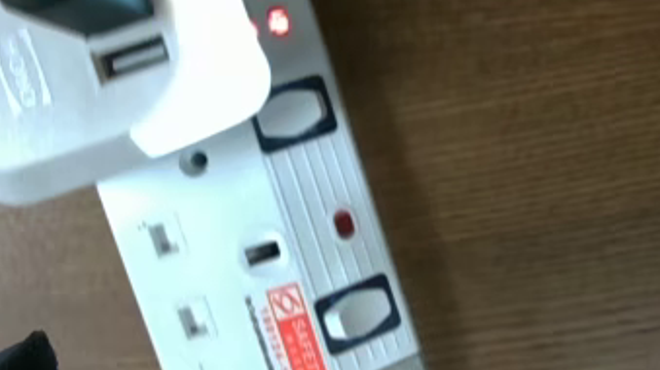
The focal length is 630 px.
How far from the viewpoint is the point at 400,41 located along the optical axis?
17.6 cm

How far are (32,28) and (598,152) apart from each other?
0.146m

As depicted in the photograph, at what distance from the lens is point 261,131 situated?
15.8 centimetres

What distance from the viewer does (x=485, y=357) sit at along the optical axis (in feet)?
0.612

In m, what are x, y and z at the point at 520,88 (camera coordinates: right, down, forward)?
(0.054, -0.027, 0.175)

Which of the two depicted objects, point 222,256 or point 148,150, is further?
point 222,256

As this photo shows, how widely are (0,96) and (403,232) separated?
10.8 cm

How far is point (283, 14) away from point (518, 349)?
11.7cm

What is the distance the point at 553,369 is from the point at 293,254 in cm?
8.7

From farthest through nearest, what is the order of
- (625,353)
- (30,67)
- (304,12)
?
(625,353) > (304,12) > (30,67)

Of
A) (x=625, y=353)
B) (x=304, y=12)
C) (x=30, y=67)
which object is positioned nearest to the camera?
(x=30, y=67)

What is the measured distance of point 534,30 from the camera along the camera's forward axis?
0.567ft

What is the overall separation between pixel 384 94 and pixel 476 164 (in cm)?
3.3

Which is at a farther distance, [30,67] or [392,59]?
[392,59]

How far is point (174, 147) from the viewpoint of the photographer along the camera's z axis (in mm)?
128

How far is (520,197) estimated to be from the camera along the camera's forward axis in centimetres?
18.0

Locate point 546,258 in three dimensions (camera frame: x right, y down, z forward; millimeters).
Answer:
(63, 21, 181)

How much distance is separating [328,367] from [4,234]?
0.337 feet

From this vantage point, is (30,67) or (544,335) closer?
(30,67)

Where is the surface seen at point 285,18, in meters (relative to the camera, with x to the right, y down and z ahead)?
(-0.011, -0.042, 0.157)

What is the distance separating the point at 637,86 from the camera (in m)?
0.174

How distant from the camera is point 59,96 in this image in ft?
0.407

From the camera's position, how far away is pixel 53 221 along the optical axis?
7.41 inches
